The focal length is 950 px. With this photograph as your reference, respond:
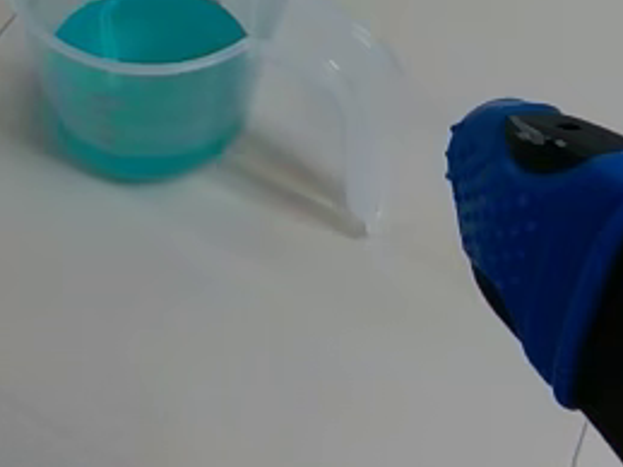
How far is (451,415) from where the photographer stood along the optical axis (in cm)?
32.0

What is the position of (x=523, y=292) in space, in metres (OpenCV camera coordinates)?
(0.023, 0.006, 0.109)

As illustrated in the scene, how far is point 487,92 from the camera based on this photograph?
0.38 m

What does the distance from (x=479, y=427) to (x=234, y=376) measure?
7.9 centimetres

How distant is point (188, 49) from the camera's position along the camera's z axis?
35.3 centimetres

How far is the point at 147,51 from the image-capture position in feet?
1.15

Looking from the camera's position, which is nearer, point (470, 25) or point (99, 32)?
point (99, 32)

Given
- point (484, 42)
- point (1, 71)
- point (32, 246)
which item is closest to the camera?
point (32, 246)

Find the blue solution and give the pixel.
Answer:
(150, 87)

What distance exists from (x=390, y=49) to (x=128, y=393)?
0.17m

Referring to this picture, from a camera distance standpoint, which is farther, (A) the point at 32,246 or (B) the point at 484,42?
(B) the point at 484,42

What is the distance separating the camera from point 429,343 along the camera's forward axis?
0.33 meters

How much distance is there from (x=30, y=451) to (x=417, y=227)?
0.15m

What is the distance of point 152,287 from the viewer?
32.7 cm

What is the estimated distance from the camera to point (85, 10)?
1.129ft

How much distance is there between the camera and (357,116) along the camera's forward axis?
0.30 metres

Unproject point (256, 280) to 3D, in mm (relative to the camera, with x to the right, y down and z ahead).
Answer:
(-20, 16, 333)

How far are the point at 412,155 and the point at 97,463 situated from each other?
159 millimetres
